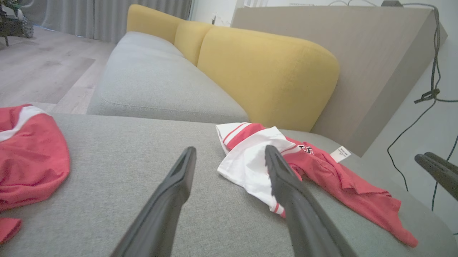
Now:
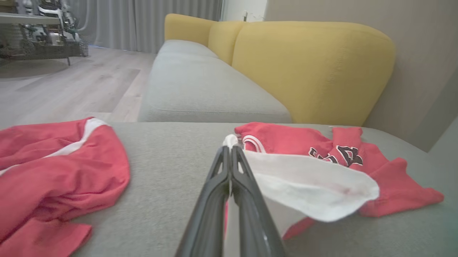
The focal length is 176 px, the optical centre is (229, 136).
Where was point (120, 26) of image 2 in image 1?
[75, 9]
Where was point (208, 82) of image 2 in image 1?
[170, 80]
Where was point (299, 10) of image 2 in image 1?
[263, 21]
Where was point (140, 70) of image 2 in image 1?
[95, 59]
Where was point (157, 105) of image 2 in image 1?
[111, 99]
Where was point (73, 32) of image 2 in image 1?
[16, 8]
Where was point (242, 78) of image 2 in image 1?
[206, 79]
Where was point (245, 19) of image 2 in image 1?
[213, 22]
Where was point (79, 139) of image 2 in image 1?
[12, 127]
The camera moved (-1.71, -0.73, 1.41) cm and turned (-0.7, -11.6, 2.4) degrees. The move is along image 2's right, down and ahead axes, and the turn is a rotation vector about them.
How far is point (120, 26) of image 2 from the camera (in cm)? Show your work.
Match in image 1: (75, 9)
Lens distortion: too large to triangulate
Depth by eye ≈ 286.4 cm
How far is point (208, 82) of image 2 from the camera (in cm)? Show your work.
Match in image 1: (170, 80)
Lens distortion: small
Without the rotation = (170, 80) rotated by (0.7, 11.6, -2.4) degrees = (205, 82)
Parallax in x = 205 - 208 = -3 px, too small to triangulate
Depth by eye ≈ 70.5 cm
